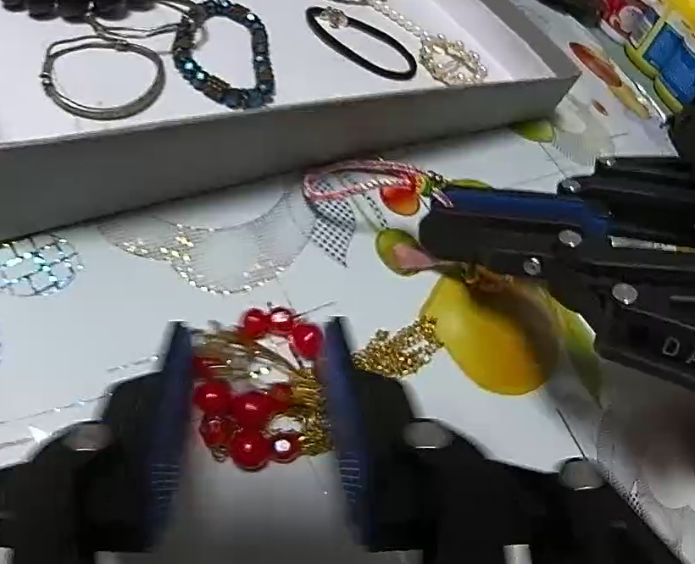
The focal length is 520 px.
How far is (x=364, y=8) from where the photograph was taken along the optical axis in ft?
0.887

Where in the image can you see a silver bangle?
[104,80]

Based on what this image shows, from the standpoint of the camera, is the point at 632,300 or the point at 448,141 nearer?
the point at 632,300

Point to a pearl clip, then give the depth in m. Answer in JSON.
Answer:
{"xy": [452, 63], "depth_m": 0.268}

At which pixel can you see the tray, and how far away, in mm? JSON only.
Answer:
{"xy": [176, 168], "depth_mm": 136}

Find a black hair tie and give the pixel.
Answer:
(363, 50)

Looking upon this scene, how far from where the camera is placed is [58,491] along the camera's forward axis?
0.213 feet

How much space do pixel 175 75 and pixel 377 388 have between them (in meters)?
0.143

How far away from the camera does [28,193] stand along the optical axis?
0.362ft

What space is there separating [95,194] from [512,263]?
121mm

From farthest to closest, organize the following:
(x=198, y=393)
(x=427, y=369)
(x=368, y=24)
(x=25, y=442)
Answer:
(x=368, y=24), (x=427, y=369), (x=198, y=393), (x=25, y=442)

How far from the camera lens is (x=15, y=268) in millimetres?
119

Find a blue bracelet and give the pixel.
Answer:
(227, 58)

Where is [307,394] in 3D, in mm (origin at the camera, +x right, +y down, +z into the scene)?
(-10, 30, 136)

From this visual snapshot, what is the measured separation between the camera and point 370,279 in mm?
168

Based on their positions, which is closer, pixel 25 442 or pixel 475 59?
pixel 25 442

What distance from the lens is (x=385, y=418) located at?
0.314 feet

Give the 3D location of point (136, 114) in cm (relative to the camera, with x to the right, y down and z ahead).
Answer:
(-7.1, -5.6, 16.0)

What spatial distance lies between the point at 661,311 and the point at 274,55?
0.182 meters

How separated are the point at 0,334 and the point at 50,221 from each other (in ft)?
0.113

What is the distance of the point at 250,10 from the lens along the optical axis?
0.213 m

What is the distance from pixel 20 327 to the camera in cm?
11.3
